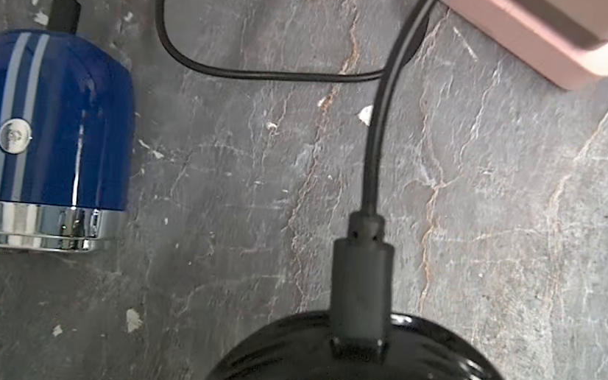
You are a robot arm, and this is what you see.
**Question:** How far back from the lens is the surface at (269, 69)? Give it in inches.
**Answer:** 7.4 inches or so.

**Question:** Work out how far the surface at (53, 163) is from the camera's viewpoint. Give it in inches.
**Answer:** It's 6.4 inches away.

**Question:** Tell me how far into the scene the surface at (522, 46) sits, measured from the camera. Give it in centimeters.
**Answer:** Looks like 16.9 centimeters.

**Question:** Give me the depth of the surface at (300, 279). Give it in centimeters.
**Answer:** 18.2 centimeters or so.

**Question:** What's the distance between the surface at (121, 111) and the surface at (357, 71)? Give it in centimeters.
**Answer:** Just about 8.4 centimeters.

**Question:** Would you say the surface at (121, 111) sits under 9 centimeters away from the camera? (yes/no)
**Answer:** No.

